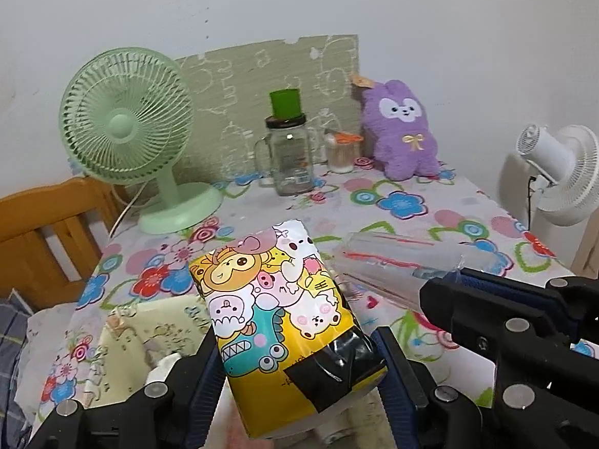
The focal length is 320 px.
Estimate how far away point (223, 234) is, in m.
0.497
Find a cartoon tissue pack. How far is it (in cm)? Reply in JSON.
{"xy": [296, 354], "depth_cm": 9.7}
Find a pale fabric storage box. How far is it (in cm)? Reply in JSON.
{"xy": [156, 329], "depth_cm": 24.4}
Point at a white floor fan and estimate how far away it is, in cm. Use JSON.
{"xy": [556, 155], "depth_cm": 55.8}
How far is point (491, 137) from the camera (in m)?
0.713
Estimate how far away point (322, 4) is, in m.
0.494
